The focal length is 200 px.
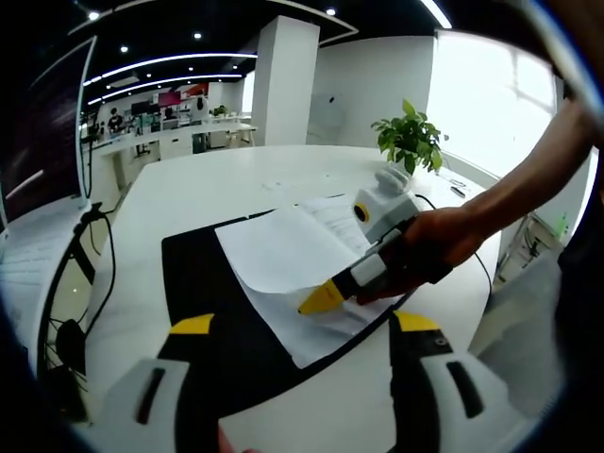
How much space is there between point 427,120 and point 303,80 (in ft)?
7.870

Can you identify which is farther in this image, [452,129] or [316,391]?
[452,129]

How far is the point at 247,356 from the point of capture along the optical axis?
0.567 feet

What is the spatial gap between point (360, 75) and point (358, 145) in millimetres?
1206

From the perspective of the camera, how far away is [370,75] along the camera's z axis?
2.249m

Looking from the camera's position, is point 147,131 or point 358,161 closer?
point 358,161

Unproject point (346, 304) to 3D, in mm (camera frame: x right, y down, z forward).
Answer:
(56, 102, 243)

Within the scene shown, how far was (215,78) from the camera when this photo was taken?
4983mm

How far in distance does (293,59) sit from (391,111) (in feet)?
5.193

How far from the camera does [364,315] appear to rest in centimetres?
23.0

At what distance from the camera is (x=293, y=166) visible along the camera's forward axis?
75.1 cm

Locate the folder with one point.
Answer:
(190, 269)

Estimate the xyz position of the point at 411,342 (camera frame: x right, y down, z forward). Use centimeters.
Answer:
(4.9, 5.3, 7.0)

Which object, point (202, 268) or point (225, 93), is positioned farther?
point (225, 93)

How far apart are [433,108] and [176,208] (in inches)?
109.70

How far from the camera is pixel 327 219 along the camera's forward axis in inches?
16.23

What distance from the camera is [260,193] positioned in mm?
510

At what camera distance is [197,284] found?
24.3cm
